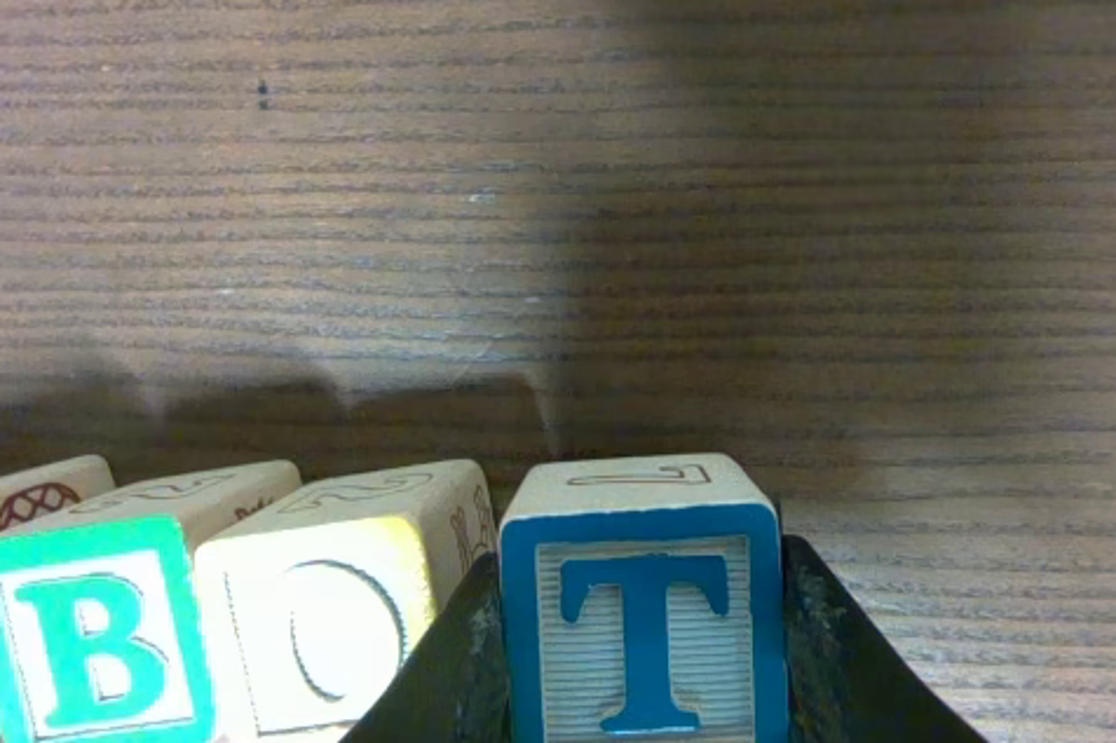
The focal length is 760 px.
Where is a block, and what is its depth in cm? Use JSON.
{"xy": [641, 535], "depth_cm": 8.1}
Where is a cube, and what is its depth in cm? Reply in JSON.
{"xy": [329, 577], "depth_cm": 9.2}
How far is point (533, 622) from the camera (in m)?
0.08
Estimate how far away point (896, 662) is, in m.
0.07
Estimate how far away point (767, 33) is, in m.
0.11
